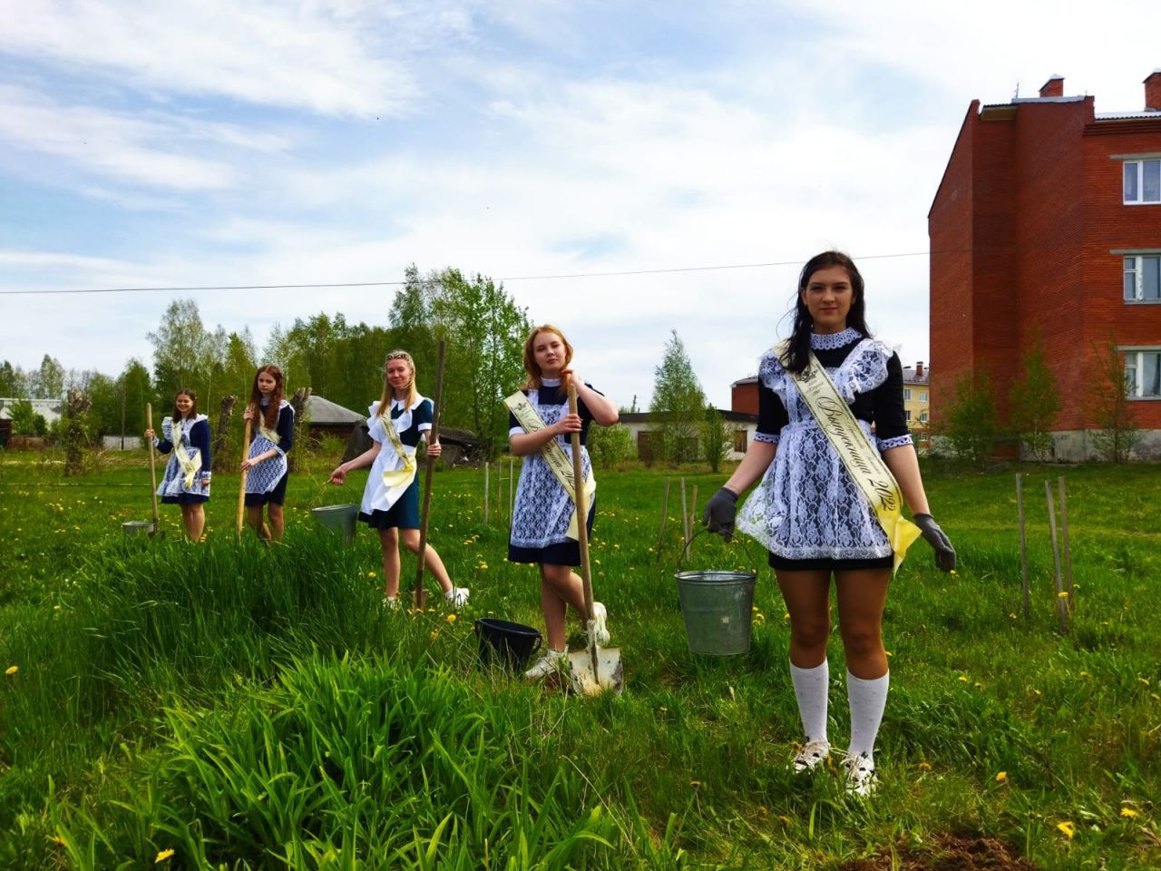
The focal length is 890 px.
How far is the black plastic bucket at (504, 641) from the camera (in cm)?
419.5
